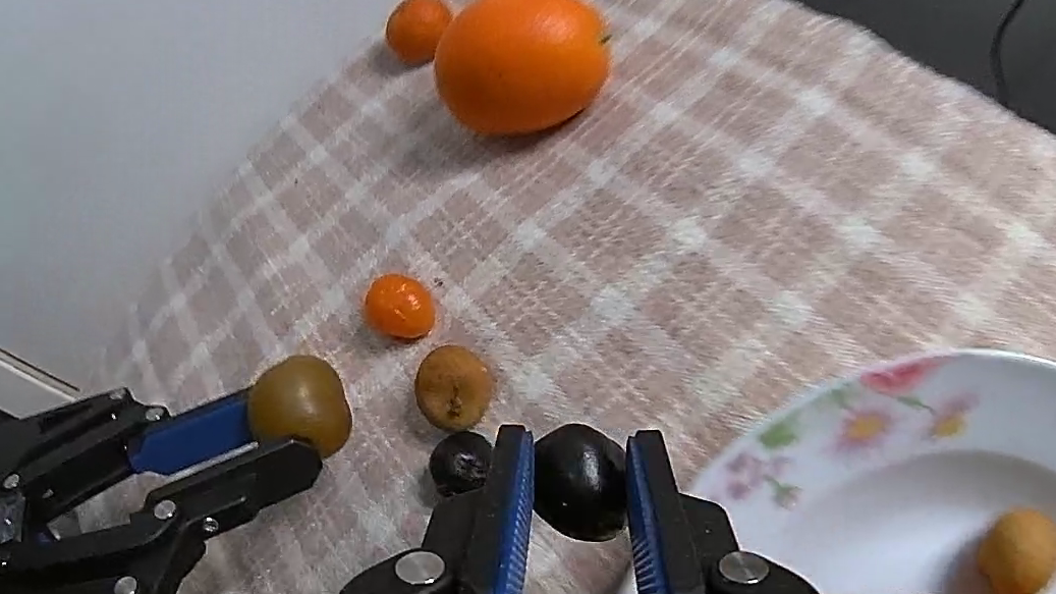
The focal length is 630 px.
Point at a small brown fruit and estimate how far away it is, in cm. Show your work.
Pixel: (453, 385)
Edge pixels: (434, 426), (472, 349)
Size in the image = √((472 - 434)² + (426 - 349)²) = 86 px
Real size ≈ 2.9 cm
Depth = focal length · real size / size in the image = 630 · 2.9 / 86 = 21.2 cm
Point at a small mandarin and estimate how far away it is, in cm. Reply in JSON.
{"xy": [418, 29], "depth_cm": 31.2}
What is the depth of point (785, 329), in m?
0.197
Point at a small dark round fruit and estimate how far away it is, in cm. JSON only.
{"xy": [580, 482], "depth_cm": 11.5}
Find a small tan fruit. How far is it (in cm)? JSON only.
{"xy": [1018, 548], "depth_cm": 11.9}
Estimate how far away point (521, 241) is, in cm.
24.7
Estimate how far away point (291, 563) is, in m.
0.210
